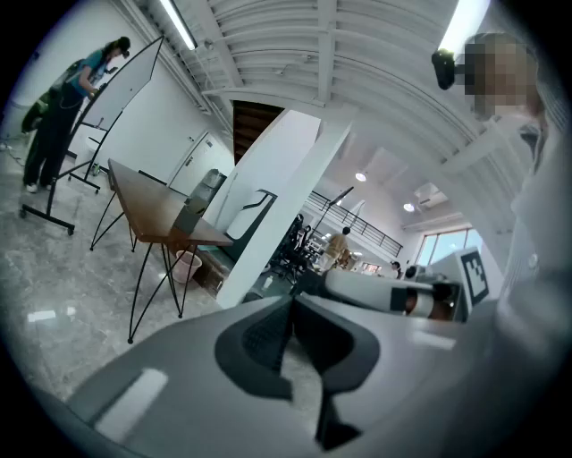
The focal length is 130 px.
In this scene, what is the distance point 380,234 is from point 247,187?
24.063ft

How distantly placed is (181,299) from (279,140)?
2414mm

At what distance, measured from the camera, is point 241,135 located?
258.6 cm

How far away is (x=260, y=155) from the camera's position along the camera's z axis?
5.801ft

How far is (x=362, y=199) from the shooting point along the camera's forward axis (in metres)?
6.515

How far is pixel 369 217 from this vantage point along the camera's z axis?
660.6 cm

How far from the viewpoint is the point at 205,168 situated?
360.4cm

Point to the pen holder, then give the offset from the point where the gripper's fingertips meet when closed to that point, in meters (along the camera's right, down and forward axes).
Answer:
(190, 217), offset (-0.422, -0.101, 0.393)

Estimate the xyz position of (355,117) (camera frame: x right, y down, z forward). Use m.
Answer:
(0.841, -1.393, 1.298)

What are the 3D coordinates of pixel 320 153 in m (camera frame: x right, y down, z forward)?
(0.336, -0.782, 1.270)

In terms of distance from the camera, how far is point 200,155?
3.222 metres

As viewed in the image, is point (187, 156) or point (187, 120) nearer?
point (187, 120)

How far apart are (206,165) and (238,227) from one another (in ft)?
10.766

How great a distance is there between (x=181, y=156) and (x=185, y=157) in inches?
4.78

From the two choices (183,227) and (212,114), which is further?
(212,114)

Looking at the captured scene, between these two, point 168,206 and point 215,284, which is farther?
point 215,284

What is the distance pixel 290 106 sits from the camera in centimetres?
157.1

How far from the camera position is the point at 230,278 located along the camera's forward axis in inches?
46.58
